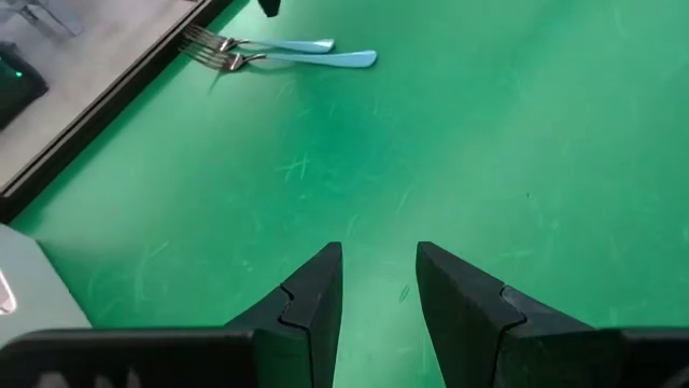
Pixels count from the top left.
Question: If the image were spun half a turn in its own plane, would the handle at column 352, row 59 lie to the left or right of the fork at column 216, row 42?
Answer: Left

Question: From the camera's viewpoint, would 'go right of the handle at column 352, row 59' be a good hint for finding the fork at column 216, row 42?
Answer: No

